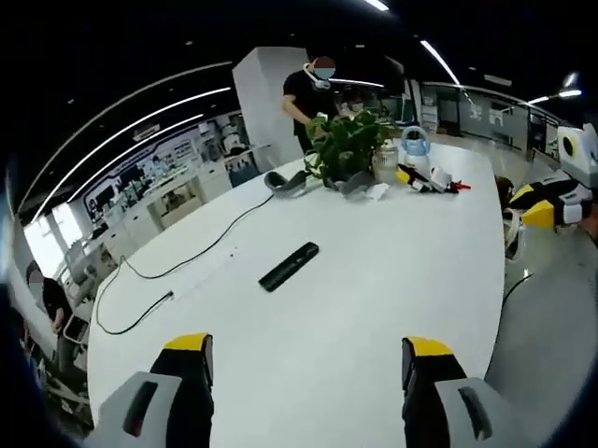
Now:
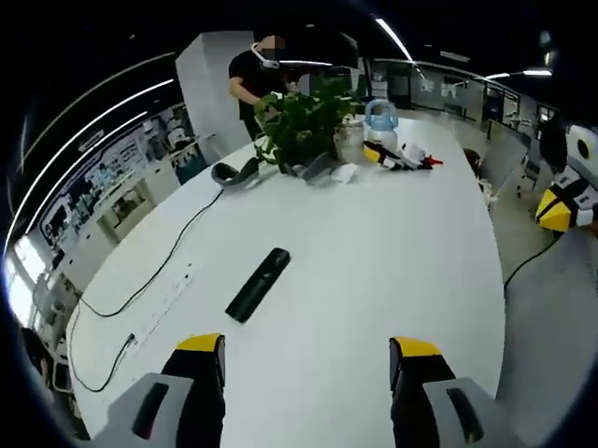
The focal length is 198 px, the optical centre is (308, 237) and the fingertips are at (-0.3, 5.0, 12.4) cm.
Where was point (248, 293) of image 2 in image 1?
[280, 272]
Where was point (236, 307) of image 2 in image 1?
[267, 280]
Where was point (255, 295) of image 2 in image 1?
[285, 273]
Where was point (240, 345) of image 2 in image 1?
[263, 308]
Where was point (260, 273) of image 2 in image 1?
[293, 258]
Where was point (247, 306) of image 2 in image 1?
[276, 280]
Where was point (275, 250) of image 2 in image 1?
[308, 244]
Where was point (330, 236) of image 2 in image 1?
[355, 239]
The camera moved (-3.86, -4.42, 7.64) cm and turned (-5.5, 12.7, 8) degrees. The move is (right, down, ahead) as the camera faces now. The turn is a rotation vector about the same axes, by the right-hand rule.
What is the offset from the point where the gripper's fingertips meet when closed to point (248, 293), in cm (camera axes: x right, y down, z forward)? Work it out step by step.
Match in image 1: (280, 272)
Lens distortion: too large to triangulate
Depth by eye ≈ 30.2 cm
Right of the camera ≈ -9.6 cm
Down from the camera ≈ 9.1 cm
From the fingertips = (right, down, depth) - fingertips = (-9.6, 9.1, 30.2) - (-0.3, 5.0, 12.4) = (-9.3, 4.1, 17.8) cm
Between the fingers? no
